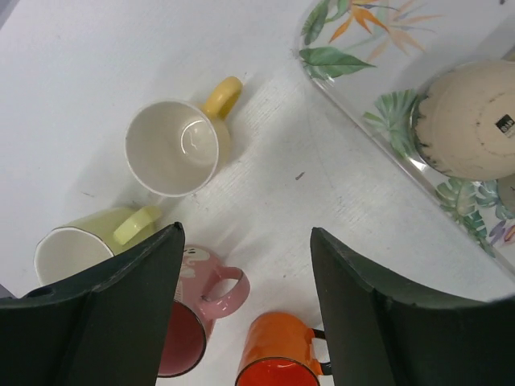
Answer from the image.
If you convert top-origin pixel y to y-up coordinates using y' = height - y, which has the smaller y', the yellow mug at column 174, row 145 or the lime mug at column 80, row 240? the lime mug
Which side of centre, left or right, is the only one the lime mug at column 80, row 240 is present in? left
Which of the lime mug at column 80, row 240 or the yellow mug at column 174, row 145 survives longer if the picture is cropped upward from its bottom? the yellow mug
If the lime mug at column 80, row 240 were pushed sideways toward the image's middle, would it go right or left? right
